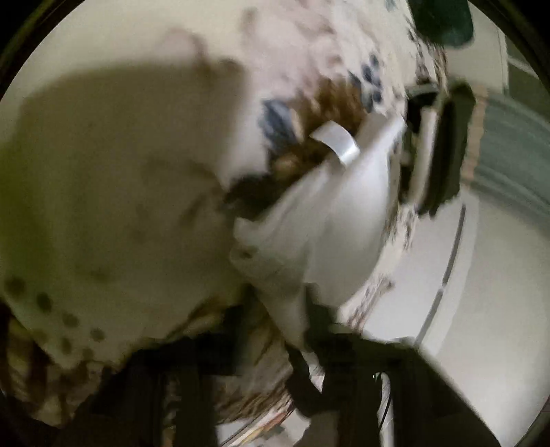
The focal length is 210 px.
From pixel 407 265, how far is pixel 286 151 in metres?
1.15

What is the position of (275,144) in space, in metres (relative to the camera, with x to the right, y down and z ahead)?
(-0.001, -0.056, 0.126)

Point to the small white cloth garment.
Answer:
(330, 213)

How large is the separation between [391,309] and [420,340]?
255 mm

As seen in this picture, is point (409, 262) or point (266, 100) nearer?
point (266, 100)

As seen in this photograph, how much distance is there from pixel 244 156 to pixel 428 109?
0.38 m

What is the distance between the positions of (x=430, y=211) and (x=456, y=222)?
1.03 m

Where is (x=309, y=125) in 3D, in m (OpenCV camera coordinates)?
(0.023, -0.078, 0.138)

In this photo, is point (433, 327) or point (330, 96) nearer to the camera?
point (330, 96)

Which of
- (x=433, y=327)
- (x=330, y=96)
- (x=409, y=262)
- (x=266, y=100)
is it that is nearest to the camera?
(x=266, y=100)

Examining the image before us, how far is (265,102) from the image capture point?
0.11 metres

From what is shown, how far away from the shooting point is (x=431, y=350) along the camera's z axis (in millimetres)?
736

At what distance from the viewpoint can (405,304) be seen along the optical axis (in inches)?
35.65

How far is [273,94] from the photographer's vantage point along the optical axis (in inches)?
4.25

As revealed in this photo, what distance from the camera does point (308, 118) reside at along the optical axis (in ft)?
0.44

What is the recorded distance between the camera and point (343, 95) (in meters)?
0.15

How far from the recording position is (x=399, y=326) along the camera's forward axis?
2.812 ft

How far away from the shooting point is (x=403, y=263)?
101.3 centimetres
